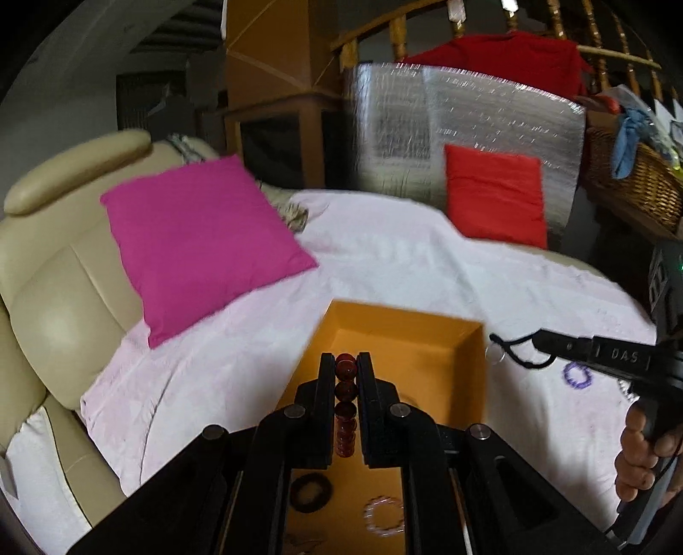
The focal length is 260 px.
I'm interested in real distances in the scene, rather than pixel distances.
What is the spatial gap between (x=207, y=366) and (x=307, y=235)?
428 mm

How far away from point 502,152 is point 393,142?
0.454 meters

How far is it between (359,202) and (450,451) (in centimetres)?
73.2

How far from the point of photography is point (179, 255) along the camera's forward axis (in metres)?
0.406

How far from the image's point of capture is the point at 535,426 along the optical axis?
0.227 meters

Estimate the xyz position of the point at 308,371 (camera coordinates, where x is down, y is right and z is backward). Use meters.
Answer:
(0.092, -0.037, -0.294)

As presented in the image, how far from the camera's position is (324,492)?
0.674 feet

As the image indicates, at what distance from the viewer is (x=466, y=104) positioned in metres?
0.727

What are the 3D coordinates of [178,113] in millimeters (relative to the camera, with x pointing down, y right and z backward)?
(-2867, -2596, -2837)

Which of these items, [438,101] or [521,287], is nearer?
[521,287]

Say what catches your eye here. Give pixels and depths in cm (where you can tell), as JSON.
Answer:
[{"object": "cluttered wicker basket", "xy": [636, 179]}, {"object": "wooden stair railing", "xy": [399, 37]}, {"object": "pink sheet", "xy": [427, 264], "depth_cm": 56.5}, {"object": "cream leather sofa", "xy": [55, 273]}]

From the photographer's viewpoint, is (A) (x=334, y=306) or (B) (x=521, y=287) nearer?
(A) (x=334, y=306)

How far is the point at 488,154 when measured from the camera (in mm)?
783

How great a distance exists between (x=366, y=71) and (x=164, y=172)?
852mm

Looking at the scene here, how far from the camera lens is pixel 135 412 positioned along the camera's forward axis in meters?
0.278

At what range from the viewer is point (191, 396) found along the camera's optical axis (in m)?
0.307

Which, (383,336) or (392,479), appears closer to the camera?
(392,479)

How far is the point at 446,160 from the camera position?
86.1 centimetres
